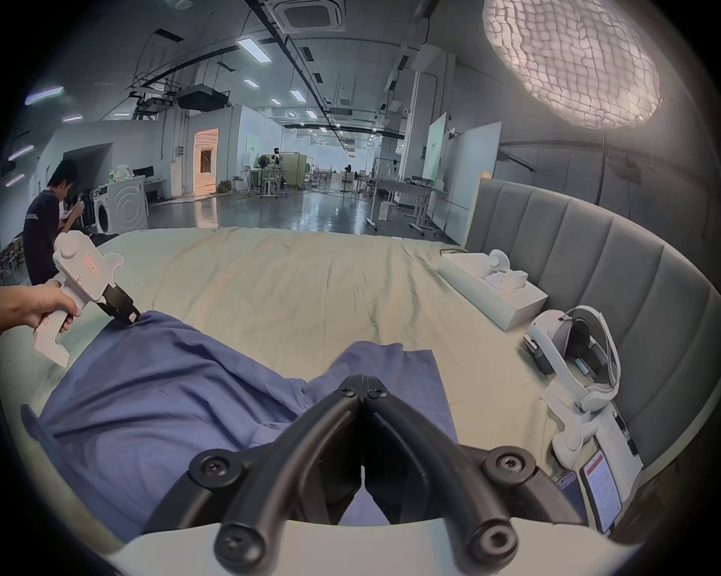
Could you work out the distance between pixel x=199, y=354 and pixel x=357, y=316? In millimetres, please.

281 millimetres

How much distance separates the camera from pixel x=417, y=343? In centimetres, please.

35.4 centimetres

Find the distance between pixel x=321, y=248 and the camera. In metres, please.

0.692 metres

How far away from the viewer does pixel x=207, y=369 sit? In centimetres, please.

23.8 centimetres

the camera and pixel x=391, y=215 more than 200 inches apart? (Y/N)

N

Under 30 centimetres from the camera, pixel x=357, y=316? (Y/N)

N

